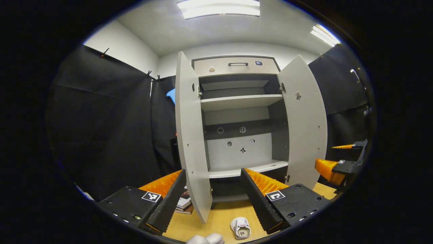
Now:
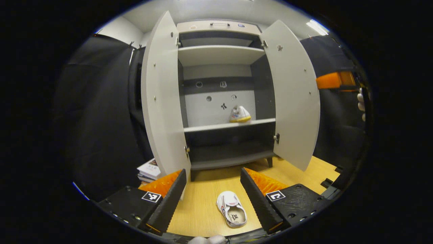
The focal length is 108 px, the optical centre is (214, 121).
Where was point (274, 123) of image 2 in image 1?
[286, 167]
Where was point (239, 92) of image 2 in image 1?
[257, 135]
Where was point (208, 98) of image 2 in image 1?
[228, 143]
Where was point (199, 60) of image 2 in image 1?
[219, 107]
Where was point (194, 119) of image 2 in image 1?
[216, 164]
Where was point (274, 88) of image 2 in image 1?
[289, 136]
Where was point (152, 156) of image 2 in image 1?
hidden
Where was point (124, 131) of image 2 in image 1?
[148, 163]
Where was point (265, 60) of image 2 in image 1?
[282, 105]
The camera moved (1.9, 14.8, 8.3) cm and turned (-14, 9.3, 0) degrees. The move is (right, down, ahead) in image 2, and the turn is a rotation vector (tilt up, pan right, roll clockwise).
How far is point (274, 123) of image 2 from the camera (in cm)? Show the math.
Same point in image 1: (286, 167)
Lens distortion: too large to triangulate
Estimated depth ≈ 49.3 cm
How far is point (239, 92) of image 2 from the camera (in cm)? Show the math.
Same point in image 1: (257, 135)
Lens distortion: too large to triangulate
Estimated depth ≈ 68.4 cm
